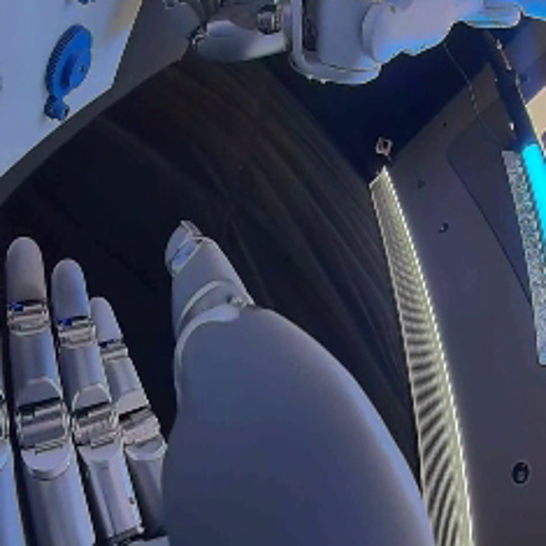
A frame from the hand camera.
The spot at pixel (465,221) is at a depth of 184 cm.
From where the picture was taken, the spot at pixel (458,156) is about 219 cm away.
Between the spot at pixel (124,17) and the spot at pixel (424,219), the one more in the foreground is the spot at pixel (124,17).
